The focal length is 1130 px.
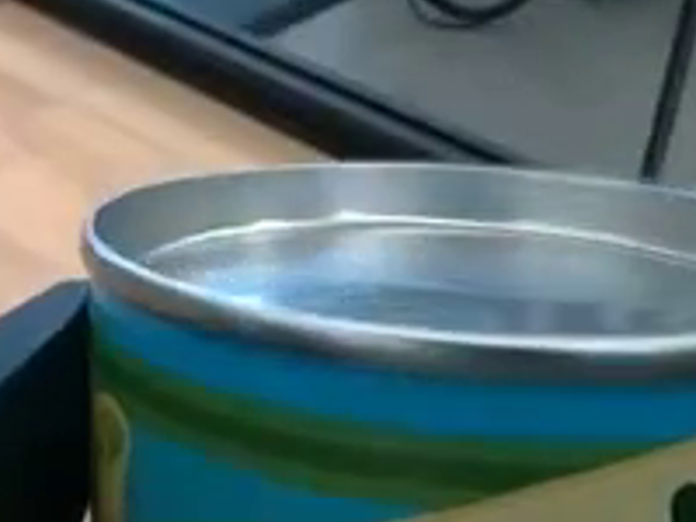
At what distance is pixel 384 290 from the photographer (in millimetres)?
107

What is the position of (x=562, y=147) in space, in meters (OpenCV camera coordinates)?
(0.380, -0.203, 1.992)

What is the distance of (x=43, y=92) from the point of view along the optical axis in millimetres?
401

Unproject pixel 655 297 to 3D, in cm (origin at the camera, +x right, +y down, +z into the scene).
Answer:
(2.9, 0.3, 10.8)

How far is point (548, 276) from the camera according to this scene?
11.1 cm

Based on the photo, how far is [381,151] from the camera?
14.65 inches

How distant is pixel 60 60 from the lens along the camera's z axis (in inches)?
16.54

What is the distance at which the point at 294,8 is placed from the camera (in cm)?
232.7

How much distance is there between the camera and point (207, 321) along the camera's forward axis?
0.08 metres

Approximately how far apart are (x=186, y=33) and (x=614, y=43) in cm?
204.1

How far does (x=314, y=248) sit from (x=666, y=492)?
0.04 meters

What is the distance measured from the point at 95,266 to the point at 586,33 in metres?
2.36

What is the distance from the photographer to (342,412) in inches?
2.98

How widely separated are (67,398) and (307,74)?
30.8 centimetres

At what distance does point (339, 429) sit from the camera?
0.08 meters

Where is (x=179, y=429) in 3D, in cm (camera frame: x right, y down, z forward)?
(-1.2, 1.2, 8.2)
